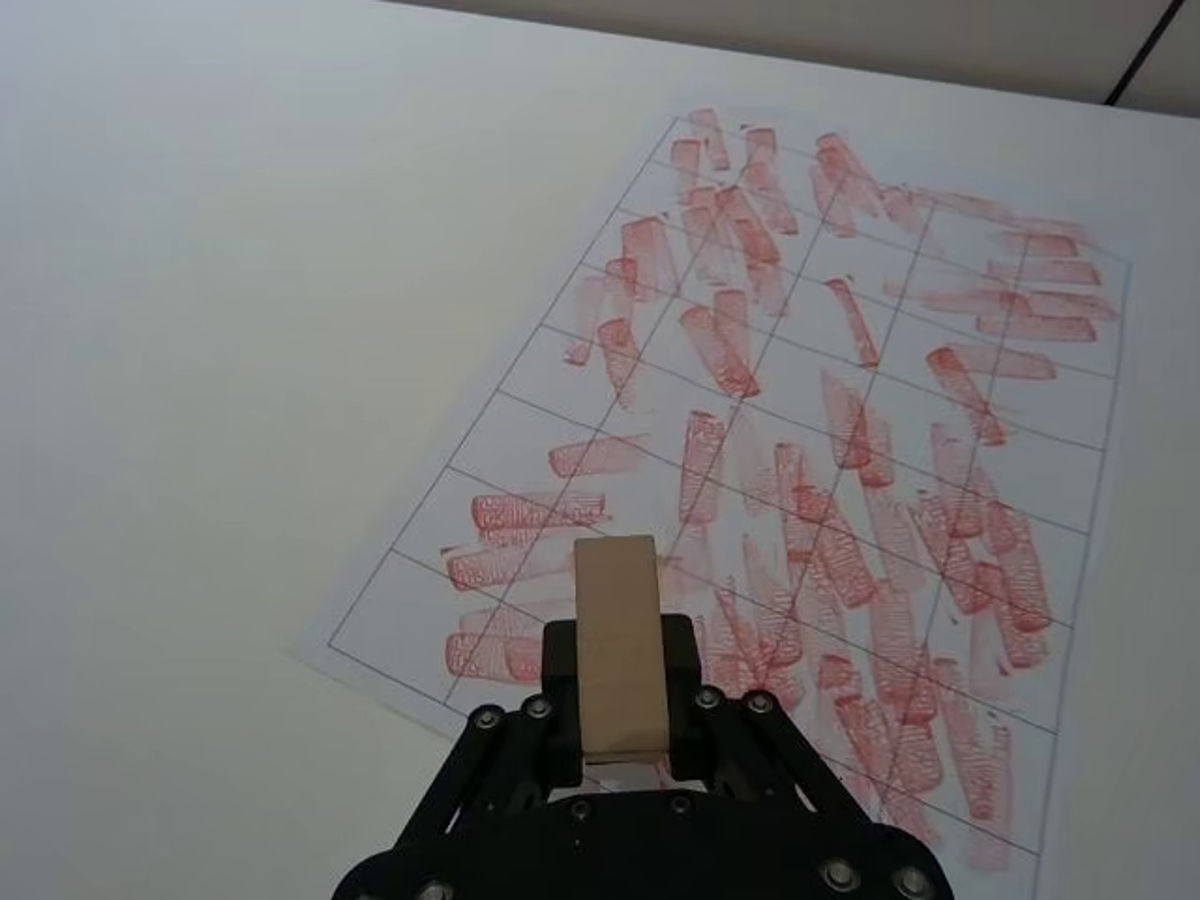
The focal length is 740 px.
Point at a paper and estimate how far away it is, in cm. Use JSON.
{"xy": [863, 375], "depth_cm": 25.4}
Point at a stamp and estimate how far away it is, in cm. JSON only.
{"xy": [619, 640], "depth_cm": 14.5}
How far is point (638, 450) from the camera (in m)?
0.238
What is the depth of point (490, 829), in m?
0.112
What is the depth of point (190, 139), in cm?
30.7
